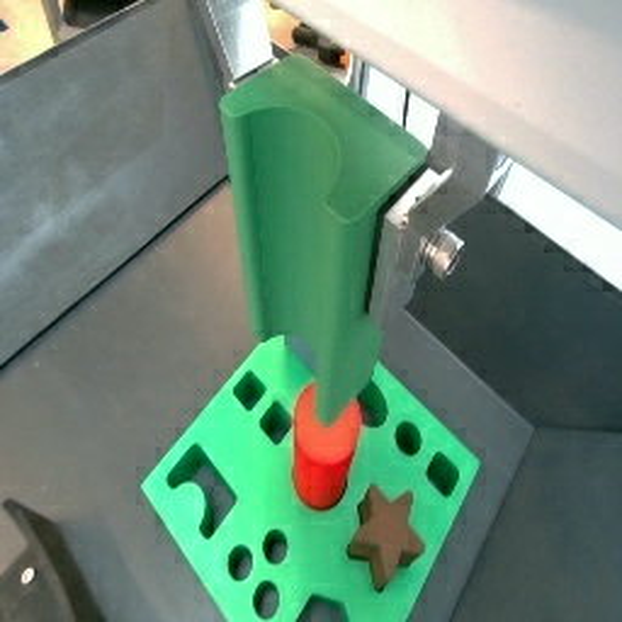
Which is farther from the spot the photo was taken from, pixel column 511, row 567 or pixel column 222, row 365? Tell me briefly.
Pixel column 222, row 365, by depth.
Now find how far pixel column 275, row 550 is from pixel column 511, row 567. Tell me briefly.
Around 218 millimetres, point to point.
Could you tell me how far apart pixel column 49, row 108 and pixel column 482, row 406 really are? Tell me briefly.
Roughly 594 millimetres in a straight line.
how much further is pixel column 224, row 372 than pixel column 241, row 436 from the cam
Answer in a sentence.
The gap is 83 millimetres.
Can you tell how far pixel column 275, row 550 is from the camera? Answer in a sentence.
That's 362 millimetres.
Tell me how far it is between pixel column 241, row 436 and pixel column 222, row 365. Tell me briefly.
About 104 millimetres apart.
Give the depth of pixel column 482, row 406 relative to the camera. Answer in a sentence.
It's 440 millimetres away.
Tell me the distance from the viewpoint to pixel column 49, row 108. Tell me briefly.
Maybe 469 millimetres.
